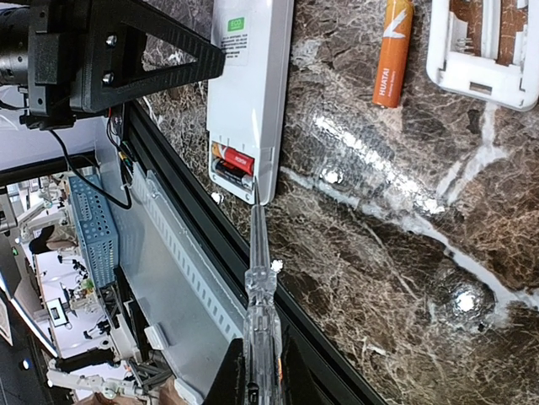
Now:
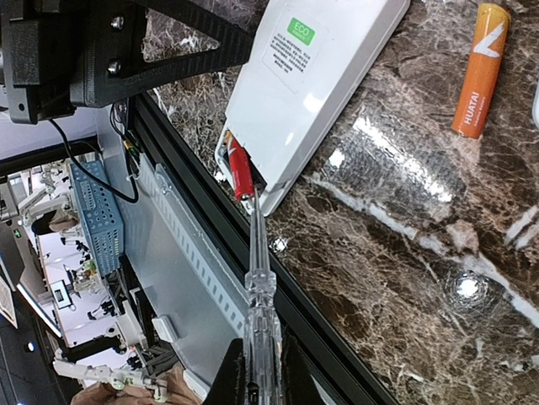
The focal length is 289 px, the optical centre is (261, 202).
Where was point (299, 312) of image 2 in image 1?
hidden
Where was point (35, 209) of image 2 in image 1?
[33, 223]
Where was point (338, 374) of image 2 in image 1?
[308, 356]
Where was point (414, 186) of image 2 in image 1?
[352, 159]
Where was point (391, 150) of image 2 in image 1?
[331, 131]
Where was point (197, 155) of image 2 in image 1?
[182, 158]
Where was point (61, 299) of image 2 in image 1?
[57, 316]
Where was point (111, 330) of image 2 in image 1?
[105, 342]
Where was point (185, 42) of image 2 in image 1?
[172, 58]
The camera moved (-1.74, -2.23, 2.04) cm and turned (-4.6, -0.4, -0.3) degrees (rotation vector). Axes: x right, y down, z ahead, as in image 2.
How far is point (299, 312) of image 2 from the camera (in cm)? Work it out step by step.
In image 1: hidden, so can't triangulate
Estimated depth: about 17.9 cm
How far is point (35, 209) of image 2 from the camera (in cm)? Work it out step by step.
In image 1: (33, 223)
Lens distortion: too large to triangulate
Estimated depth: about 93.5 cm
